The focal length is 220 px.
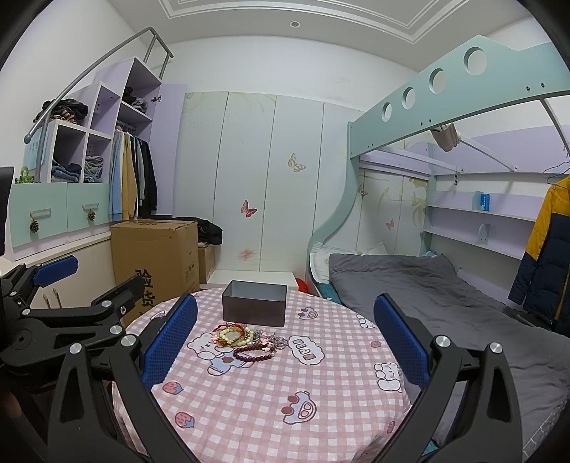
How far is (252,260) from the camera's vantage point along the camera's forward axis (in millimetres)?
1727

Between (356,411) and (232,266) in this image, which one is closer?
(356,411)

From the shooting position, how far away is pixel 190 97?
146.3 cm

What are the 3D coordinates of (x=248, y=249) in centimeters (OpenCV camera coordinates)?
(-27.9, 13.1, 170.9)

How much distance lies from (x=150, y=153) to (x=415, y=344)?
1.747 meters

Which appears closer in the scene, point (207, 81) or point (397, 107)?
point (397, 107)

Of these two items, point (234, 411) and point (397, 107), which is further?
point (397, 107)

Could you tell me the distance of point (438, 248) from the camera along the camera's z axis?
1.691m

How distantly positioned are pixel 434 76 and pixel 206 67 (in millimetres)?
1743

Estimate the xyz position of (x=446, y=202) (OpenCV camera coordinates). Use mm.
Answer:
(1423, -260, 1543)

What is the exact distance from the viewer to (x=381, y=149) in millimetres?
1259

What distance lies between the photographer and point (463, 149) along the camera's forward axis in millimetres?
1263

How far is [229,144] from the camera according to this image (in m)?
1.567

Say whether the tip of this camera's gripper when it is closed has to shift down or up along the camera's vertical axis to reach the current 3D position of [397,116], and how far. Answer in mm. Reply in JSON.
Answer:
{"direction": "up", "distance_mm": 633}

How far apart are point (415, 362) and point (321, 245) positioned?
1671 millimetres

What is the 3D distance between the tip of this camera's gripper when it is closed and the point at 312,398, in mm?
248

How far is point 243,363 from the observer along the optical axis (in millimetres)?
331

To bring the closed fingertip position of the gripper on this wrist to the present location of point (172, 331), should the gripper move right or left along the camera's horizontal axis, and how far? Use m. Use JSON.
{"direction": "left", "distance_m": 0.051}

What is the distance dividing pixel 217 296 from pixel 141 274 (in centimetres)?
66.6

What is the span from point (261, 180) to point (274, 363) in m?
1.447

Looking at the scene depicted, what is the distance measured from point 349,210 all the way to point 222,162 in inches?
41.81

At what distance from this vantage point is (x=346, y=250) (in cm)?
174.6

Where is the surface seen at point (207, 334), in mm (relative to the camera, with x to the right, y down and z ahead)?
(-159, 210, 400)

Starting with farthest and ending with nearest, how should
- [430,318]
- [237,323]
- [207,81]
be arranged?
[207,81] > [430,318] > [237,323]

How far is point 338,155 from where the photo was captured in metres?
1.654

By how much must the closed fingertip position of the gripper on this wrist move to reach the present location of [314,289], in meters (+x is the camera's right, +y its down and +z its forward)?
(0.208, 0.352, 1.341)

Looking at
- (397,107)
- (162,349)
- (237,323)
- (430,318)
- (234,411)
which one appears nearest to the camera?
(162,349)
